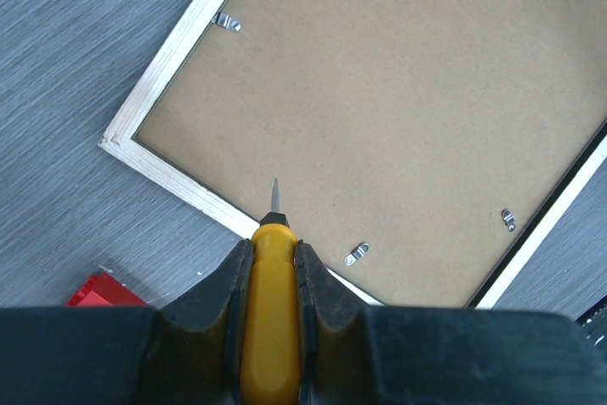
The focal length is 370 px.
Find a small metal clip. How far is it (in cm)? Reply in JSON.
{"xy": [358, 252], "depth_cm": 29.4}
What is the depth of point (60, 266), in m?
0.26
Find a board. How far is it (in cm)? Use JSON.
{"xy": [418, 110], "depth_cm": 28.0}
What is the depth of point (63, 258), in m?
0.26
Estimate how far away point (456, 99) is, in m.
0.28
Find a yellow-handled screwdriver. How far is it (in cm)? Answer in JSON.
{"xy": [269, 383], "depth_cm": 7.8}
